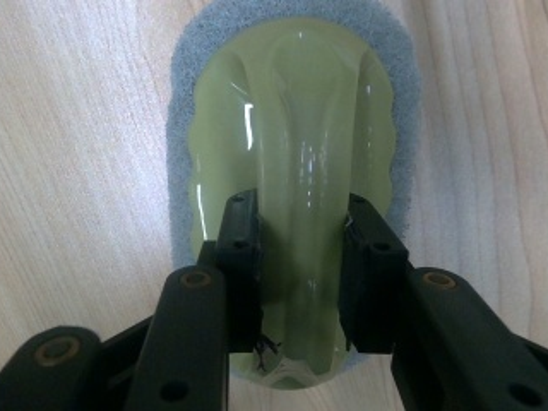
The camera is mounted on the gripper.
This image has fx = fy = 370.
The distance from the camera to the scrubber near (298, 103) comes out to 86 millimeters.
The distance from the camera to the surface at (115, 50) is 130 millimeters.
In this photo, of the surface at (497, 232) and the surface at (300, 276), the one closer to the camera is the surface at (300, 276).
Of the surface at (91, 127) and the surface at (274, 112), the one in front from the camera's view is the surface at (274, 112).
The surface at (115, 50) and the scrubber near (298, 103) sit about 83 millimeters from each other.
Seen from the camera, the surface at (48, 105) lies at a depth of 134 millimeters.
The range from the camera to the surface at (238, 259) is 75 millimeters.
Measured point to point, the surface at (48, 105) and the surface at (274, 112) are 98 millimeters apart.
